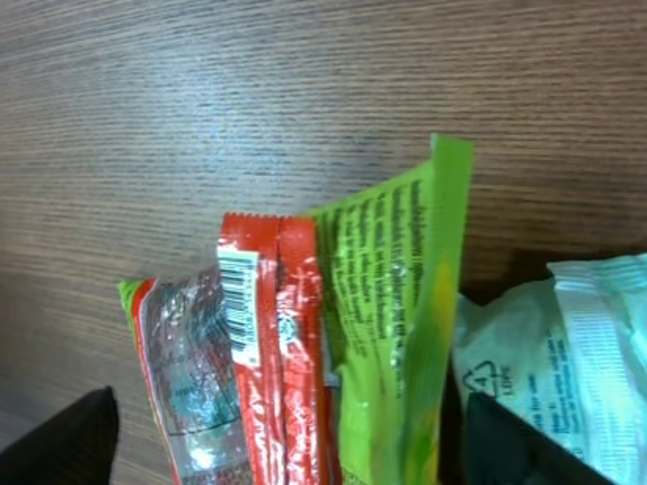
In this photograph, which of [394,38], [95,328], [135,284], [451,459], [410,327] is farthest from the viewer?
[95,328]

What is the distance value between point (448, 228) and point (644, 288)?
5.6 centimetres

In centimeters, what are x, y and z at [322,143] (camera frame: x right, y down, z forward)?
(-0.1, -3.4, 17.4)

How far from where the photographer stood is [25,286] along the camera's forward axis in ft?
0.818

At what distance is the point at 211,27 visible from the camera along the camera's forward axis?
0.617 ft

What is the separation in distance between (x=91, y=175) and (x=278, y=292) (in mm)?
133

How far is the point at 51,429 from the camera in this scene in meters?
0.073

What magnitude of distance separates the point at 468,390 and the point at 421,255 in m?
0.039

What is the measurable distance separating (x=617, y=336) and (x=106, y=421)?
113 mm

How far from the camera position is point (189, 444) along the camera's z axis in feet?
0.574

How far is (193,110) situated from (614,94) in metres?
0.140

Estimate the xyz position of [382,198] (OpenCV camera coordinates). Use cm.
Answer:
(1.4, -1.1, 12.7)

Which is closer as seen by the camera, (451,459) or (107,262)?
(451,459)

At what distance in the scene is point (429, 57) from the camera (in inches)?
6.17

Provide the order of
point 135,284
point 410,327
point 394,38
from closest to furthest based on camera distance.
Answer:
point 410,327 < point 394,38 < point 135,284

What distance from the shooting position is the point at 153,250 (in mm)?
211

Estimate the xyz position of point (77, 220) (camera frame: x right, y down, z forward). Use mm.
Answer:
(-114, -10, 229)

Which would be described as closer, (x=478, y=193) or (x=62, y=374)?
(x=478, y=193)

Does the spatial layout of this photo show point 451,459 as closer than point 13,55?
Yes

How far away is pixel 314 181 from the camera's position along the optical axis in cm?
17.7

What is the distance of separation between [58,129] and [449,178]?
0.195 meters

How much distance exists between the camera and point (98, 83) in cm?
21.5

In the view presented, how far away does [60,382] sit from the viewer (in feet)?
0.804
